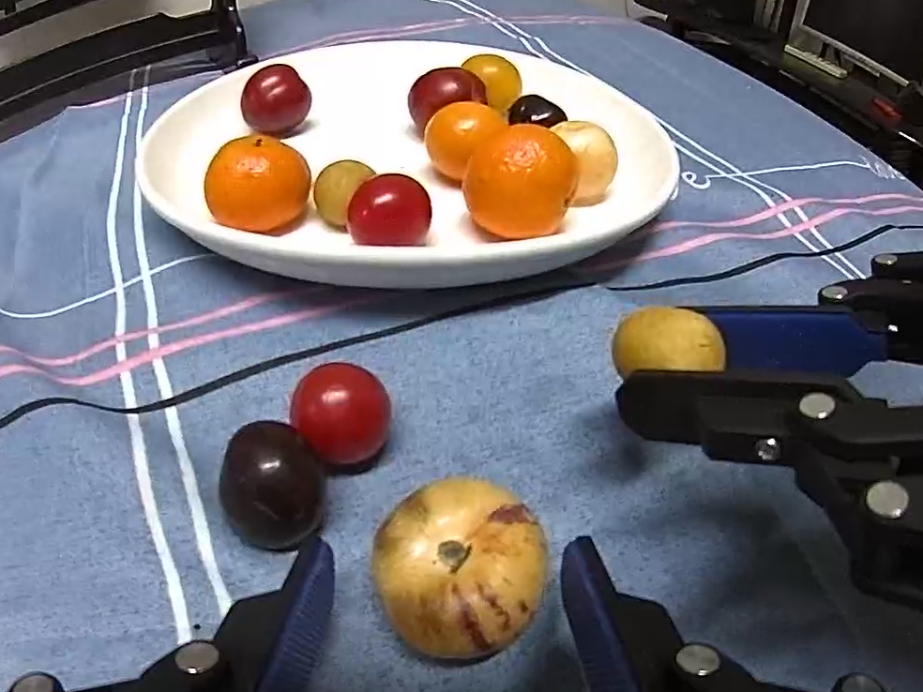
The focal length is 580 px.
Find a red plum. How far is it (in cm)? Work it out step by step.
Pixel: (341, 411)
Endpoints: (309, 371), (378, 454)
Size in pixels = √((378 - 309)² + (454 - 371)²) = 108 px
Physical size ≈ 2.9 cm
Depth = focal length × physical size / size in pixels = 580 × 2.9 / 108 = 15.6 cm
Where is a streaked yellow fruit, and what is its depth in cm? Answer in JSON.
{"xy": [460, 579], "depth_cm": 11.3}
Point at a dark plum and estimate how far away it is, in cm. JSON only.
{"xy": [269, 499], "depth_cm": 13.1}
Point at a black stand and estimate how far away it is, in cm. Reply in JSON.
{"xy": [46, 78], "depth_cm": 31.4}
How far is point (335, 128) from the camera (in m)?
0.291
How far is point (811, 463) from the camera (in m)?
0.085
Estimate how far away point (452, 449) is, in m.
0.168
